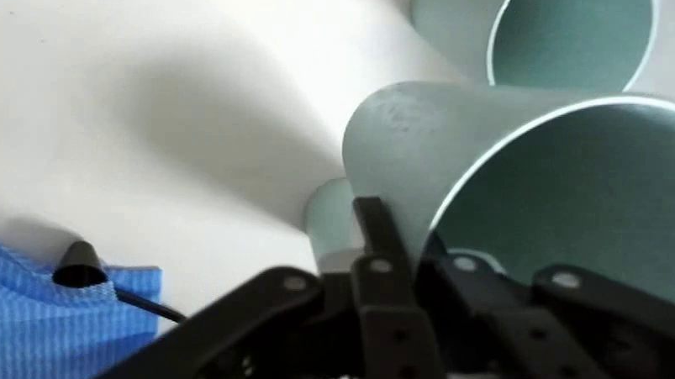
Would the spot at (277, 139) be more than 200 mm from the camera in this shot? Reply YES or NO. YES
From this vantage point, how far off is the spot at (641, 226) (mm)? 189
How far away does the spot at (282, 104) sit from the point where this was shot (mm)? 410
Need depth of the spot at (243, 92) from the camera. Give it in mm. 397
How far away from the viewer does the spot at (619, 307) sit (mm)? 118
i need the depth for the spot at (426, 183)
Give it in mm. 153
